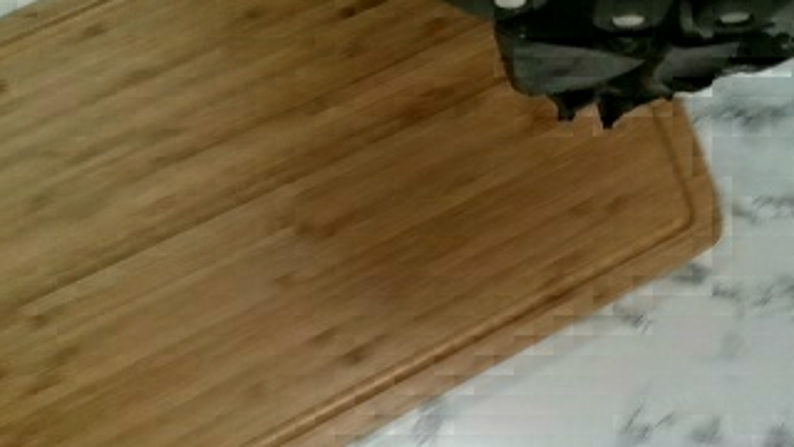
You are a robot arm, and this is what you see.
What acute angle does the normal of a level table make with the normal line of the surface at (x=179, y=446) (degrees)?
About 1 deg

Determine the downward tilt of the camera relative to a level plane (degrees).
About 76 deg

